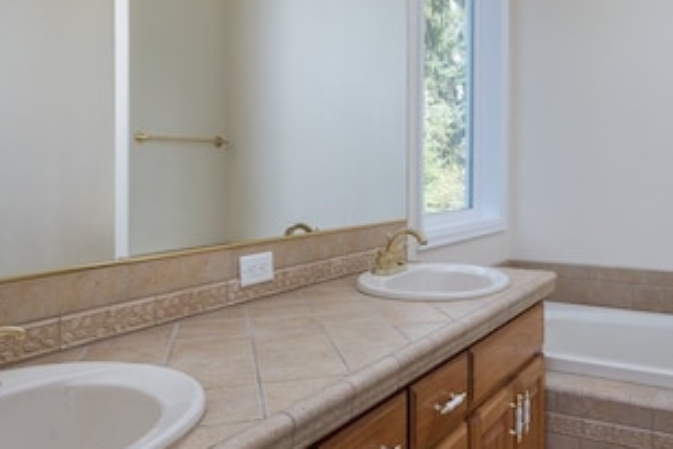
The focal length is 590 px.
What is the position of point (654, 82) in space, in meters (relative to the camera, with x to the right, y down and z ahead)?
(1.51, -0.67, 2.53)

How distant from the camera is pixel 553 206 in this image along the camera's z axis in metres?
2.89

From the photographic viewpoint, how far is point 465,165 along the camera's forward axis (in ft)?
9.59

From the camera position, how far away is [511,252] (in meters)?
3.04

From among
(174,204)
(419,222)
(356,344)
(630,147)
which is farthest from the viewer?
(630,147)

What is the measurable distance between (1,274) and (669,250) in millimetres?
2589

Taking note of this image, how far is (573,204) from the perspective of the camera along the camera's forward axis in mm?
2830

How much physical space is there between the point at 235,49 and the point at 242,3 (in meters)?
0.13

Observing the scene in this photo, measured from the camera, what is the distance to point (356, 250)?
191cm

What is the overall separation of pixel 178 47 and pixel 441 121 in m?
1.51

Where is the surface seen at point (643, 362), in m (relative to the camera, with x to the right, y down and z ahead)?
(1.39, 0.62, 2.53)

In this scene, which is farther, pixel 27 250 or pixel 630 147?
pixel 630 147

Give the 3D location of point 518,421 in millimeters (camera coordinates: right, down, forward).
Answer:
(541, 569, 1702)

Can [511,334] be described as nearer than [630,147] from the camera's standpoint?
Yes

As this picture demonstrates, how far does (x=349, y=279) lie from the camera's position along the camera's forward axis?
1.83 m

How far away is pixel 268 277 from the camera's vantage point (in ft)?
5.23

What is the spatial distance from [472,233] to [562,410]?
909 millimetres

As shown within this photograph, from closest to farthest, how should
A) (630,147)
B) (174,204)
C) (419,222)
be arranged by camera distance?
1. (174,204)
2. (419,222)
3. (630,147)

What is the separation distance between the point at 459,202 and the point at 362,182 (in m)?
1.05

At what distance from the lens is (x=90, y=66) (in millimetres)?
1227

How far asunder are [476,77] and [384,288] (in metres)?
1.68

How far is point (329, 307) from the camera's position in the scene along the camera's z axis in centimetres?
145

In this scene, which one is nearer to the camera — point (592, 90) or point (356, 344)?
point (356, 344)
